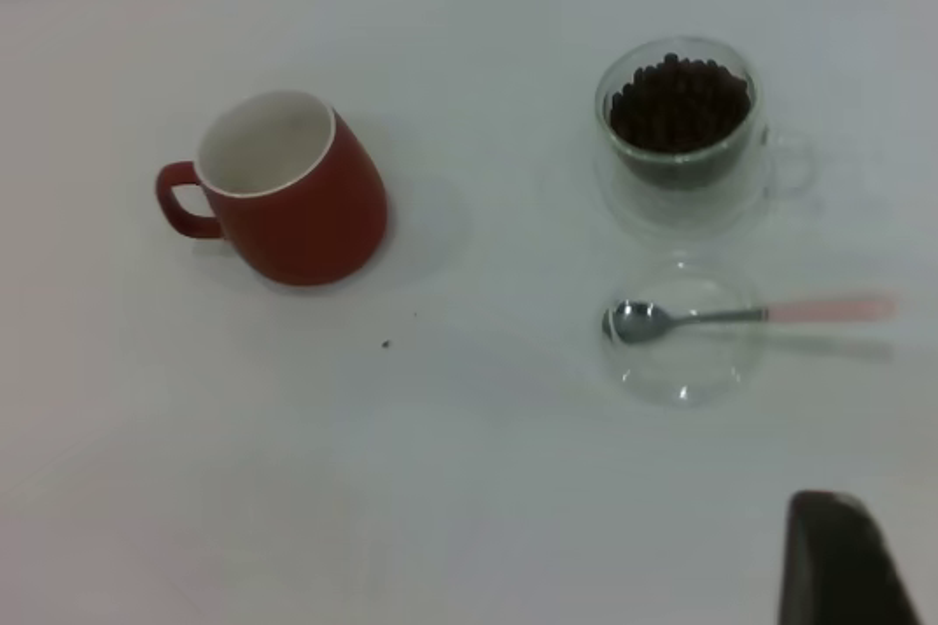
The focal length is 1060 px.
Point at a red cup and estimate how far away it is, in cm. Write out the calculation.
Location: (293, 188)
Opposite edges: (213, 125), (349, 274)
Apparent size = √((349 − 213)² + (274 − 125)²) = 202 px
Physical size ≈ 11.0 cm
Distance from the camera = focal length × physical size ÷ apparent size = 1060 × 11.0 ÷ 202 = 57.7 cm
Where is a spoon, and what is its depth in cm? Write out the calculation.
Location: (636, 323)
Opposite edges: (602, 322), (891, 314)
Apparent size = √((891 − 602)² + (322 − 314)²) = 289 px
Physical size ≈ 14.9 cm
Distance from the camera = focal length × physical size ÷ apparent size = 1060 × 14.9 ÷ 289 = 54.7 cm
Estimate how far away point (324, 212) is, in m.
0.57
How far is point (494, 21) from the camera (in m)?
0.73
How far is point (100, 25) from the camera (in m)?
0.80
